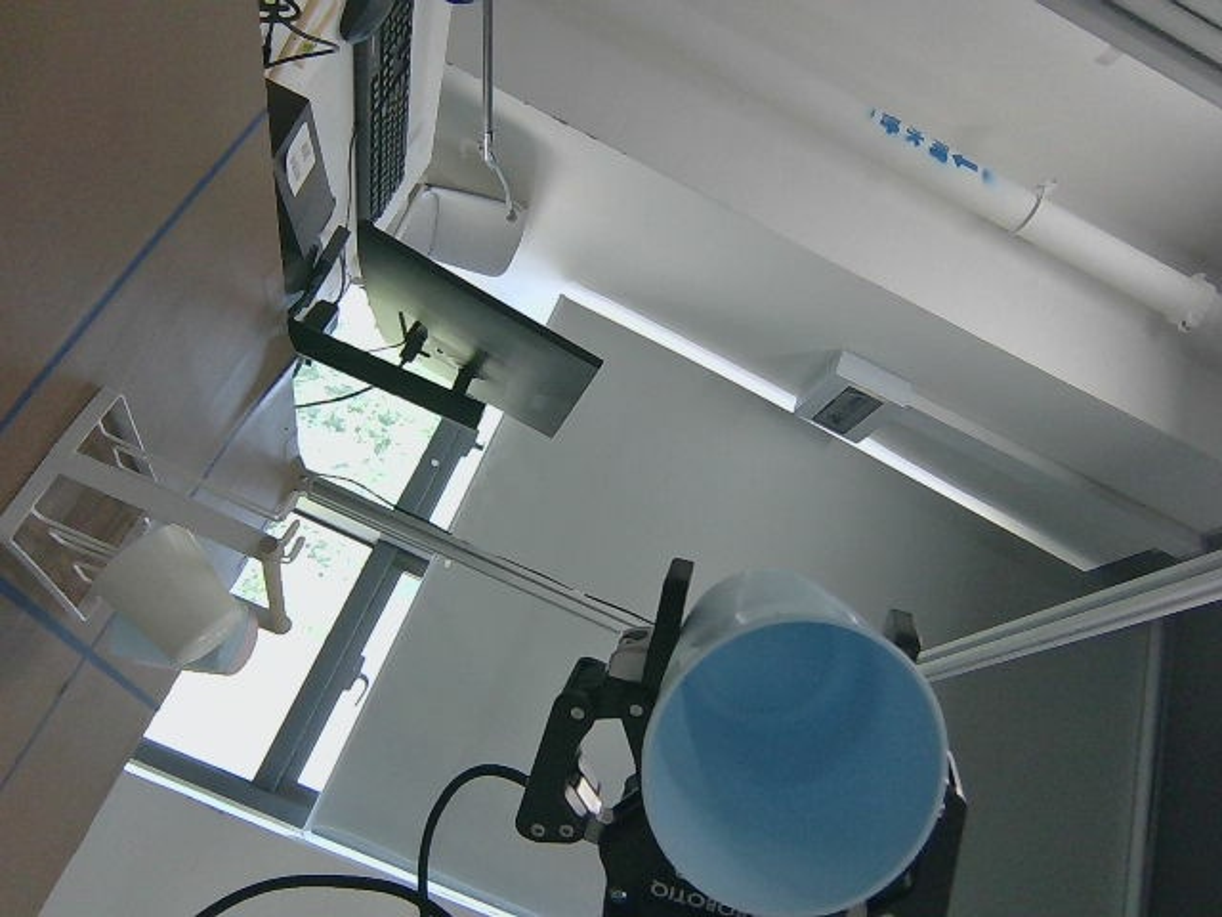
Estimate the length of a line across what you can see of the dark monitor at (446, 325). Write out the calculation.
Physical size ~ 31.0 cm
Endpoints: (364, 277), (575, 401)
Size in the image = sqrt((575 - 364)**2 + (401 - 277)**2) = 245 px
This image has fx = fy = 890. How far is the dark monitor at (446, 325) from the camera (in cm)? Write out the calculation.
Distance = focal length * physical size / size in the image = 890 * 31.0 / 245 = 112.6 cm
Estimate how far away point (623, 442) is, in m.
2.802
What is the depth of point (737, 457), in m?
2.873
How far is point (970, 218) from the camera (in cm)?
248.0
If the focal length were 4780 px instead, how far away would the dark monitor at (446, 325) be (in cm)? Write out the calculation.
Distance = focal length * physical size / size in the image = 4780 * 31.0 / 245 = 604.8 cm
